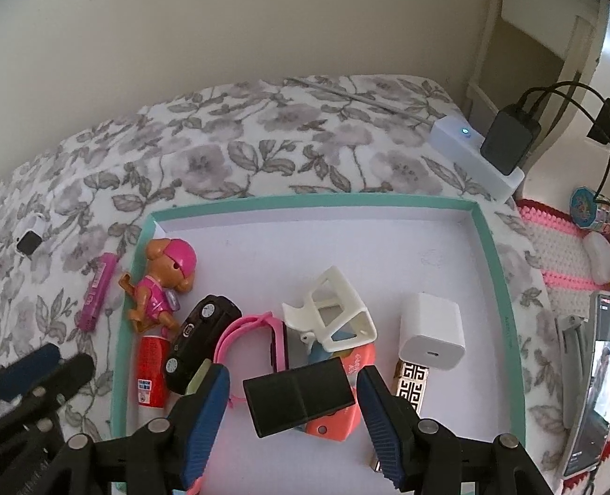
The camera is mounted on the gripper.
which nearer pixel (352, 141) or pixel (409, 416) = pixel (409, 416)
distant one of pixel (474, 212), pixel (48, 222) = pixel (48, 222)
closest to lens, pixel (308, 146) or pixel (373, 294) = pixel (373, 294)
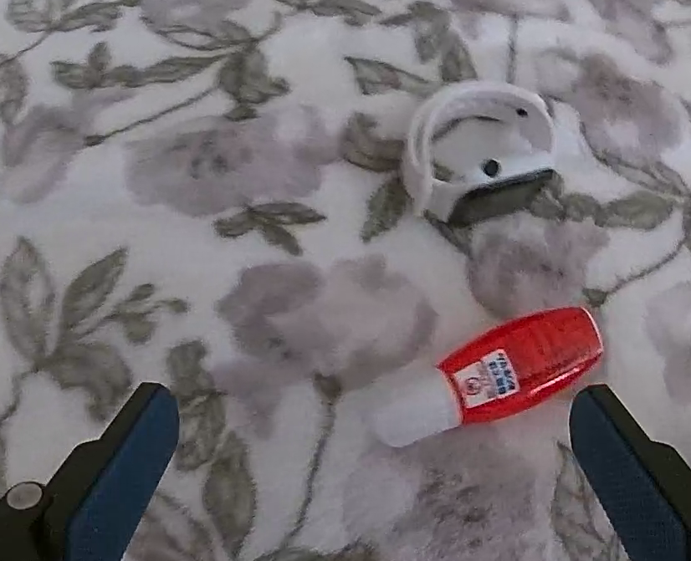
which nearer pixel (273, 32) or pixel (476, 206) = pixel (476, 206)
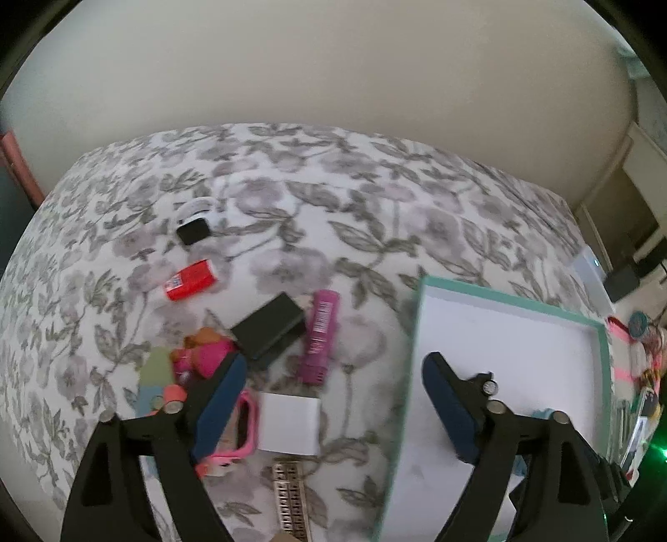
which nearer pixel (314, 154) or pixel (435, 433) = pixel (435, 433)
